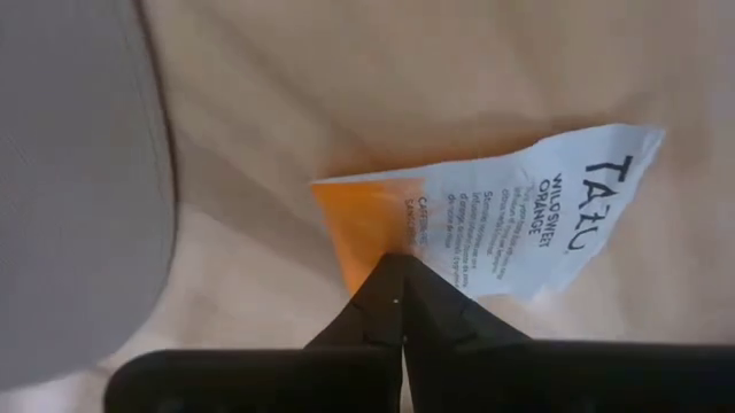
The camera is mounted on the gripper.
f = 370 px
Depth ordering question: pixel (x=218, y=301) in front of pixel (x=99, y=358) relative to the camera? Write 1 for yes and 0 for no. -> 1
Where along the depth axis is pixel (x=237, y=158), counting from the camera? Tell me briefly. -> About 8.5 cm from the camera.
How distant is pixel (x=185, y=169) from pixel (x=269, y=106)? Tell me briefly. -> approx 2.7 cm
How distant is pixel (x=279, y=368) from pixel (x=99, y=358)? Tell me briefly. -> Roughly 15.9 cm.
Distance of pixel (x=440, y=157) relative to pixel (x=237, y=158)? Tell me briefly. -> 4.7 cm
